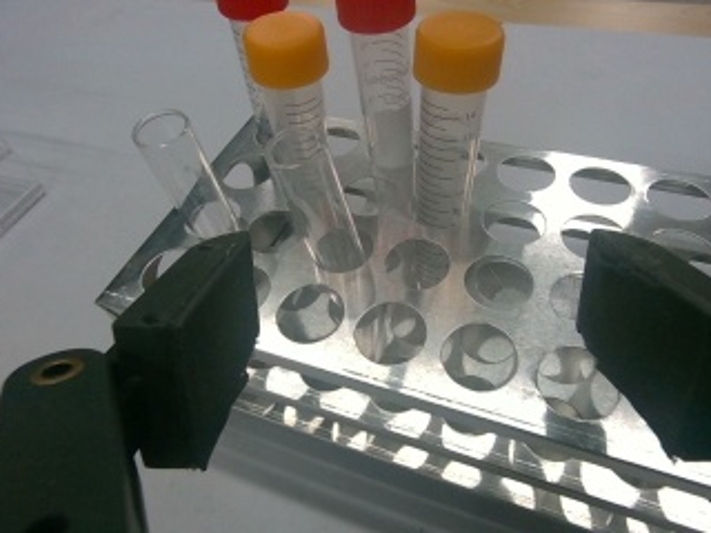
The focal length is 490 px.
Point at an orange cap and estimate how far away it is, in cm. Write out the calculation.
Pixel: (461, 38)
Endpoints: (416, 52), (501, 52)
Size in the image = 501 - 416 = 85 px
Physical size ≈ 1.9 cm
Distance from the camera = focal length * physical size / size in the image = 490 * 1.9 / 85 = 11.0 cm
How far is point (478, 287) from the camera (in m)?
0.135
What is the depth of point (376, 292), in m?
0.134
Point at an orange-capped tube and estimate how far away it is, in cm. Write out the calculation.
Pixel: (285, 38)
Endpoints: (252, 73), (325, 73)
Size in the image = 325 - 252 = 73 px
Physical size ≈ 1.9 cm
Distance from the camera = focal length * physical size / size in the image = 490 * 1.9 / 73 = 12.8 cm
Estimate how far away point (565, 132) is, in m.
0.287
